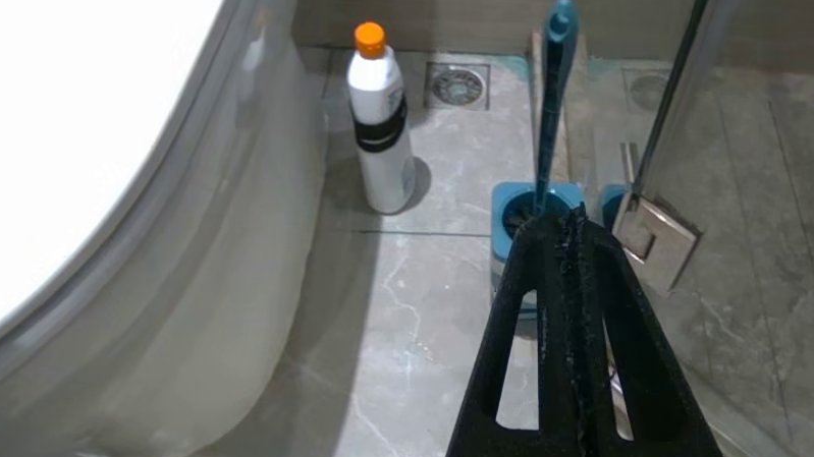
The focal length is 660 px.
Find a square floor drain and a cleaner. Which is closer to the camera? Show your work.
Square floor drain: at (452, 80), depth ≈ 93.0 cm
Cleaner: at (376, 82), depth ≈ 66.2 cm
Comparison: 66.2 < 93.0
Closer to the camera: cleaner
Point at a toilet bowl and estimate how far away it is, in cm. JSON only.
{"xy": [76, 253], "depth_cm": 32.5}
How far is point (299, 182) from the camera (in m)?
0.753
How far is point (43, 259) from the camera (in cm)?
32.3
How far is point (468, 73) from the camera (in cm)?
93.9
